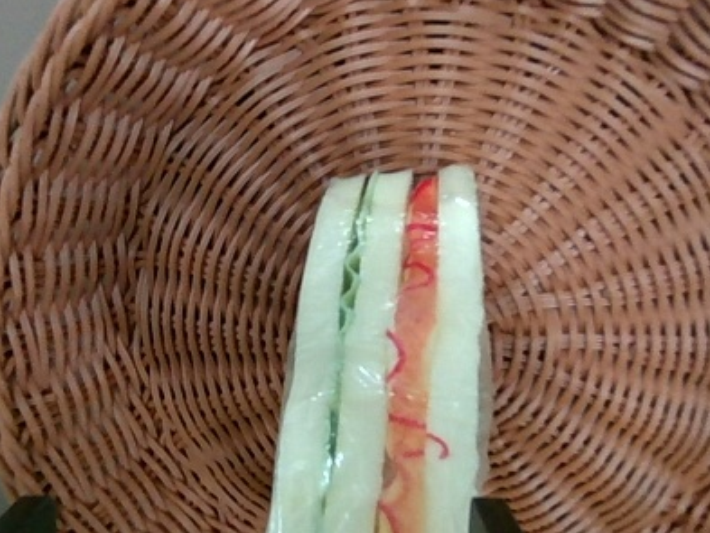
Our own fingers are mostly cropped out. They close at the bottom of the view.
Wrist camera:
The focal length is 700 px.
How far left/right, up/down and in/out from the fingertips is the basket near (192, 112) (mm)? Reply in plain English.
In gripper coordinates, the offset from the fingertips to the basket near (192, 112) is 32 millimeters to the left, 97 millimeters up and 96 millimeters forward.

